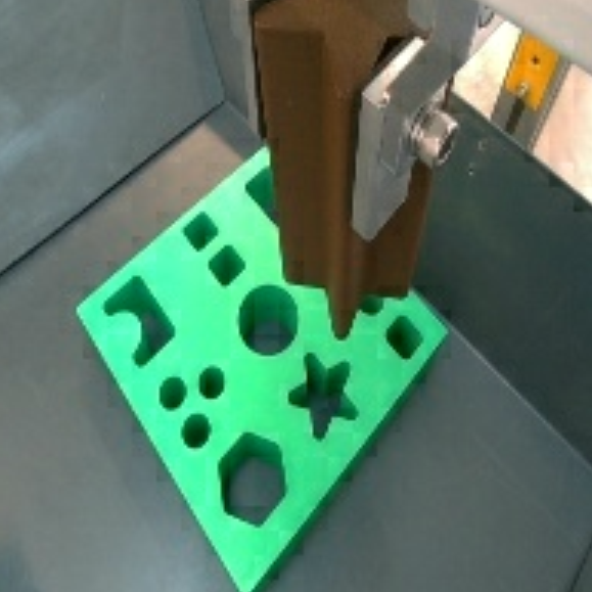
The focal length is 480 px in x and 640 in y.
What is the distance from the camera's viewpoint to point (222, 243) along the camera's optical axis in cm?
44.6

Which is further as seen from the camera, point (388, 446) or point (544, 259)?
point (388, 446)

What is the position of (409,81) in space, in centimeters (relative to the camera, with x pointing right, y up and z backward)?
(2.7, 3.8, -11.0)

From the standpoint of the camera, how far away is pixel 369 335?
1.361 ft

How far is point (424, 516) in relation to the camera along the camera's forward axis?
40.7 centimetres

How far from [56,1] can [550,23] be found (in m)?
0.539

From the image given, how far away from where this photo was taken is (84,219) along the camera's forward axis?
0.511 metres

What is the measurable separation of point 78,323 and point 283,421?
0.732ft

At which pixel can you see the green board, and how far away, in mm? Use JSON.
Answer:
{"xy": [173, 329], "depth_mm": 421}

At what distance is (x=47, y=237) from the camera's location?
50.0 cm

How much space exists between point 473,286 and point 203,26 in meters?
0.385

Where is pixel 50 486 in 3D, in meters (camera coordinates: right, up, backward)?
(-0.205, -0.119, -0.403)

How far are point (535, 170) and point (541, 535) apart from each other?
0.228m

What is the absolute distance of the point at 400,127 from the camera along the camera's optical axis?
0.111m

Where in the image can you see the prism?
(326, 161)

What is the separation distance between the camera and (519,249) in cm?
38.9

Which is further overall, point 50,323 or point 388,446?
point 50,323

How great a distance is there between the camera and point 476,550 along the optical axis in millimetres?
399
